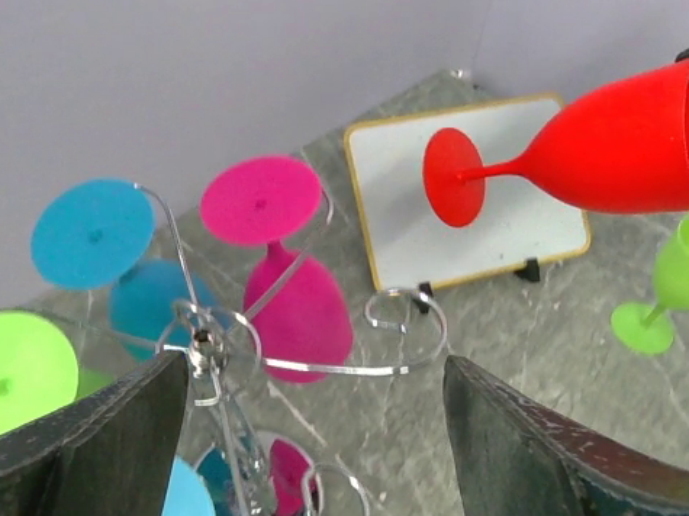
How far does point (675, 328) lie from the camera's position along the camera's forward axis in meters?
0.713

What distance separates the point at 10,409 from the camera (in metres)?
0.261

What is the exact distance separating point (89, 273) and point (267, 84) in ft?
1.595

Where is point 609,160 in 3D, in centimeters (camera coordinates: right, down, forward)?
(14.4, -5.3, 31.8)

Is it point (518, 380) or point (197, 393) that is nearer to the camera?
point (197, 393)

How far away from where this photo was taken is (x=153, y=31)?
1.896ft

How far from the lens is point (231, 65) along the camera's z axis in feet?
2.217

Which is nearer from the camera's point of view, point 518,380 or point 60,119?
point 60,119

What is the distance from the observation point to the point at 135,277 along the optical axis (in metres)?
0.370

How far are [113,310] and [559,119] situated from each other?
315 mm

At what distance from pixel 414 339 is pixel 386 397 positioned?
83mm

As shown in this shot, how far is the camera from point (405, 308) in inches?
27.72

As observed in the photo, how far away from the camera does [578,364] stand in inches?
26.44

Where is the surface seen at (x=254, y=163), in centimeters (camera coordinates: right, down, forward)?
(-5.8, -6.0, 36.6)

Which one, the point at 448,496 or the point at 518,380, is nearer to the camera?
the point at 448,496

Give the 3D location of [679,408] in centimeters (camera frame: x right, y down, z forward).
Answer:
(38.0, 17.1, 64.6)

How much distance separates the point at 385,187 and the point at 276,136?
0.210m

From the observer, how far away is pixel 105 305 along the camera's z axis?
680mm

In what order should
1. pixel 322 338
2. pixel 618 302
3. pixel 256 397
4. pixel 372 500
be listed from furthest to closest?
pixel 618 302
pixel 256 397
pixel 372 500
pixel 322 338

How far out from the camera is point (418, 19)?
85.9 cm

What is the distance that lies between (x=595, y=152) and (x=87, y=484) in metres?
0.313

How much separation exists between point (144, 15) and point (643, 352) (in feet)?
2.196

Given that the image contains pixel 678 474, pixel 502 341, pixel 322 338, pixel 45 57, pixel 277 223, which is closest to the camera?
pixel 678 474
